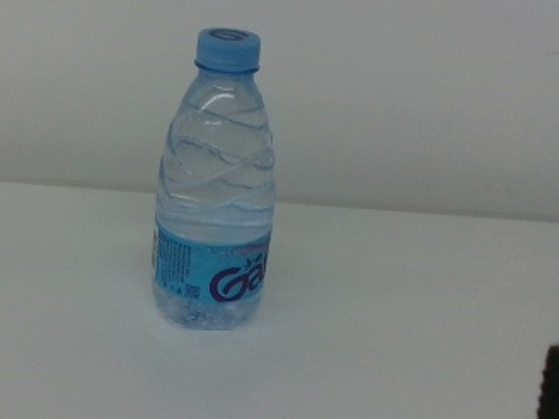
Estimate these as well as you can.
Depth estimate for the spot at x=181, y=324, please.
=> 16.8 in
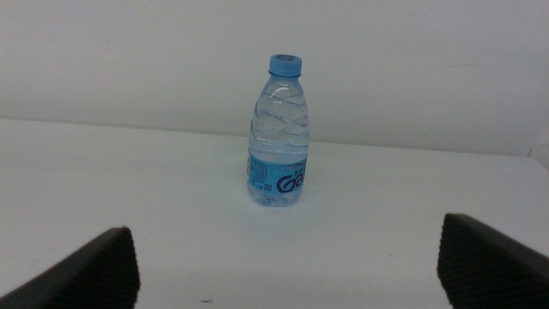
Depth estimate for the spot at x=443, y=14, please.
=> 22.1 in
